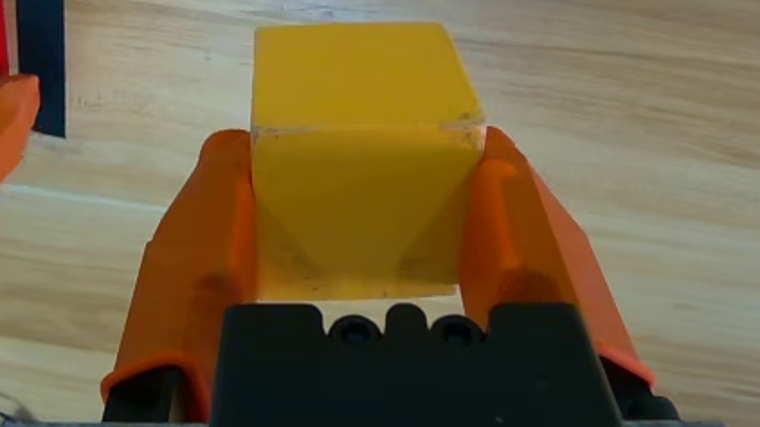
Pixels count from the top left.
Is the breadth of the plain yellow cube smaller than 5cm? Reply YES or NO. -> YES
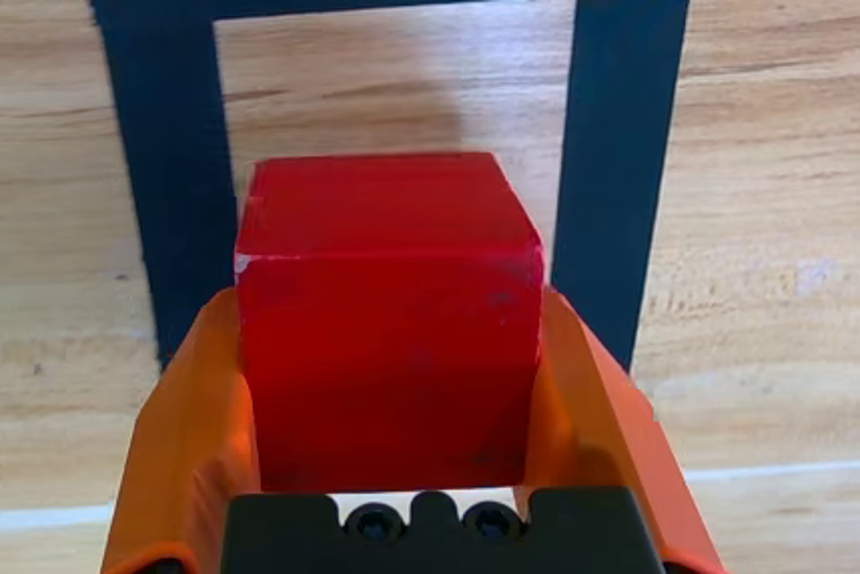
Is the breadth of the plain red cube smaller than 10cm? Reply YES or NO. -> YES
